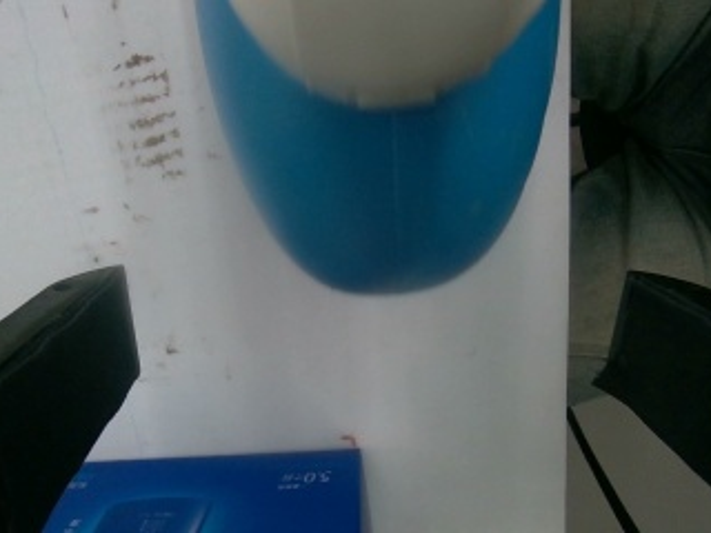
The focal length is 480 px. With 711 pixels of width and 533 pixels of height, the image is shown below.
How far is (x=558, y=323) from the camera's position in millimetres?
310

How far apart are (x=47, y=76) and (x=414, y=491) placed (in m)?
0.358

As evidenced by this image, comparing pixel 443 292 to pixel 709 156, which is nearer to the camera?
pixel 443 292

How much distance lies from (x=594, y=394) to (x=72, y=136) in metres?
0.466

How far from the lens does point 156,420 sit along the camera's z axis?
330 millimetres

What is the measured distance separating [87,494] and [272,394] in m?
0.137

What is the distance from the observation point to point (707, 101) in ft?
1.254

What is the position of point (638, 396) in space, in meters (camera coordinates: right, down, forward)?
(0.049, 0.023, 0.087)

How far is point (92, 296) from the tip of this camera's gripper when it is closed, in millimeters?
58

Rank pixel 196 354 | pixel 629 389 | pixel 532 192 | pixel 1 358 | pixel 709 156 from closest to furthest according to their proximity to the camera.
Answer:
1. pixel 1 358
2. pixel 629 389
3. pixel 532 192
4. pixel 196 354
5. pixel 709 156

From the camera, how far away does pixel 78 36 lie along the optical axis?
264 mm

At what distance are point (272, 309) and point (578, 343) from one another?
0.889 feet

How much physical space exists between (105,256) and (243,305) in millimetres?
94

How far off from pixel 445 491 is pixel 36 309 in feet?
1.086

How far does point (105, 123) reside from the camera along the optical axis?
27.6cm

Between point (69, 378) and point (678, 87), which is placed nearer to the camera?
point (69, 378)

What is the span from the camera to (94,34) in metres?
0.264

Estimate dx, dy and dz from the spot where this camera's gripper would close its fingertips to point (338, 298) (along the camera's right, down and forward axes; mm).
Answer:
(-13, 13, 192)

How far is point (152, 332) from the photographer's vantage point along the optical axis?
1.023 ft

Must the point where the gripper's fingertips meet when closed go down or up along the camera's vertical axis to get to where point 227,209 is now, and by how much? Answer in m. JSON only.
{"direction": "up", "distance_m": 0.042}

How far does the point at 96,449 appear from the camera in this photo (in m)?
0.336

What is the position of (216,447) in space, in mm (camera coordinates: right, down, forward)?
(-99, 128, 335)

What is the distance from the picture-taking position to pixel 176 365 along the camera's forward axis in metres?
0.318

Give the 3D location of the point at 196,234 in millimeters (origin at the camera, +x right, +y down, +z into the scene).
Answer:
(-99, -20, 294)

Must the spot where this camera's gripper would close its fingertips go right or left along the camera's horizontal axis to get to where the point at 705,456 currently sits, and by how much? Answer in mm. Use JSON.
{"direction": "right", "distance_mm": 51}

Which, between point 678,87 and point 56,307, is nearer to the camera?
point 56,307

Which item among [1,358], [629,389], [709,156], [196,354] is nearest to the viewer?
[1,358]
